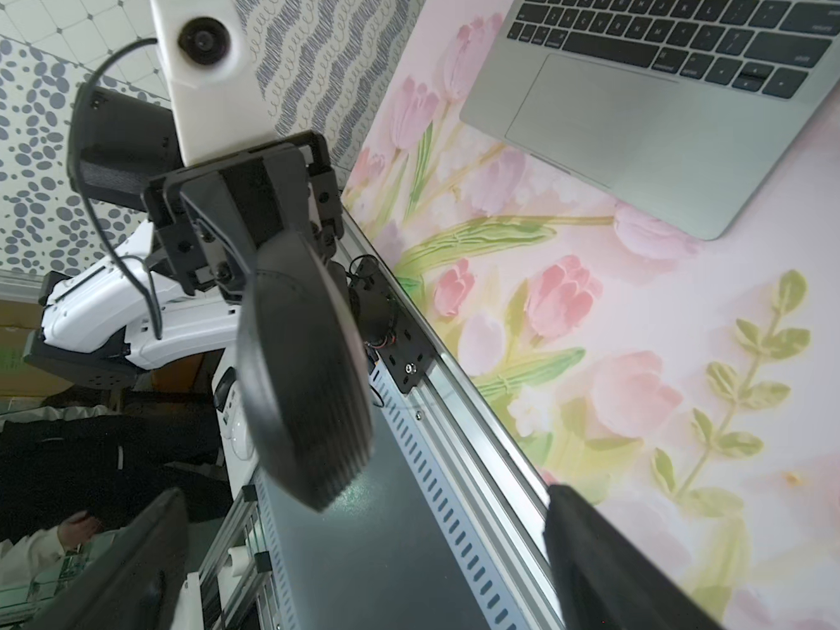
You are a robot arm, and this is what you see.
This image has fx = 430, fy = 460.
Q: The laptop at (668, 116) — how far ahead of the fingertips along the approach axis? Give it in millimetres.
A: 285
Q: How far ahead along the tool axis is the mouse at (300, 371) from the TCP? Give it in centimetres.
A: 1.8
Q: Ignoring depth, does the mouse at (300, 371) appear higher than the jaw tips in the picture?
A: Yes.
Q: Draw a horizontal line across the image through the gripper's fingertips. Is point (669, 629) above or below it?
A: Below.
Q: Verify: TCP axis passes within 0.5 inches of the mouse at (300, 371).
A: No.
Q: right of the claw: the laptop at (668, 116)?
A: Yes.
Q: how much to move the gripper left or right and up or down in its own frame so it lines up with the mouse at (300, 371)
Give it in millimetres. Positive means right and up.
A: (-16, 22)
